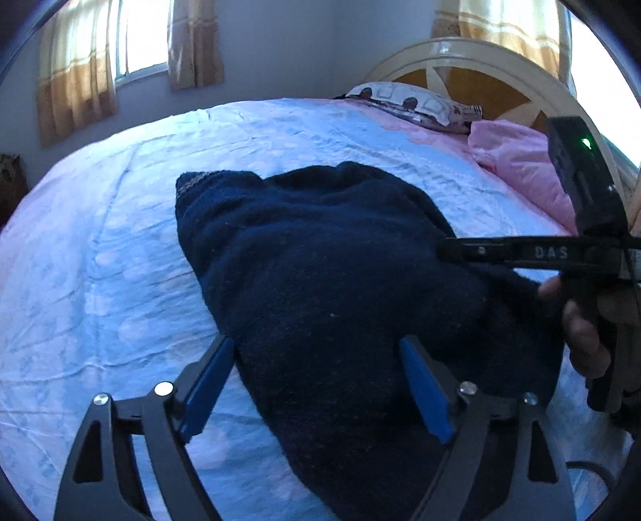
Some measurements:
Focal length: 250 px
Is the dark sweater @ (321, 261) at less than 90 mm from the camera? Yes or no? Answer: no
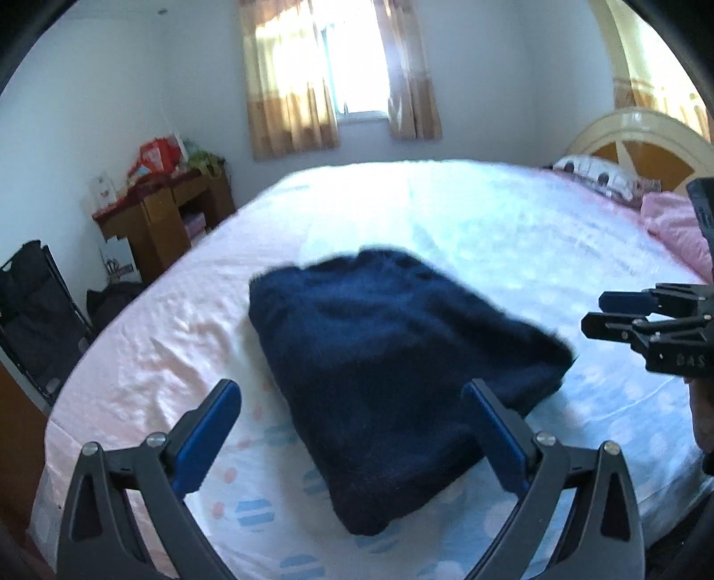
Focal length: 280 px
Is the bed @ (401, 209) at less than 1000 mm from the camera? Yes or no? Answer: yes
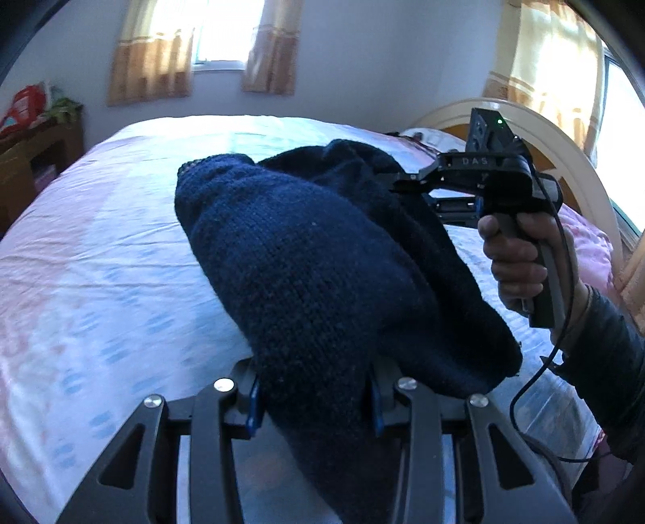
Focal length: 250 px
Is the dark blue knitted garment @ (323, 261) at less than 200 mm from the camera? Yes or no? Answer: yes
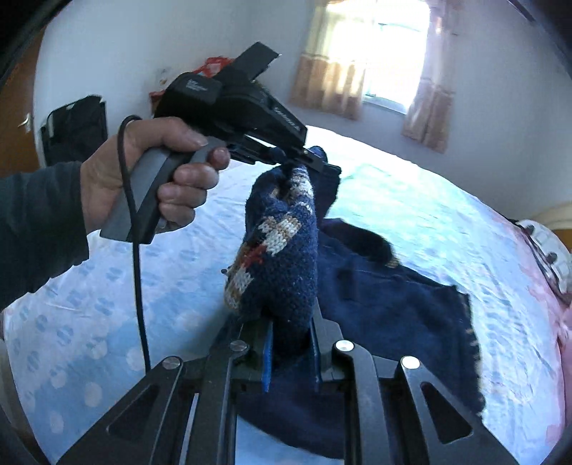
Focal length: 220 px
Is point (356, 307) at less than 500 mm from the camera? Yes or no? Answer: yes
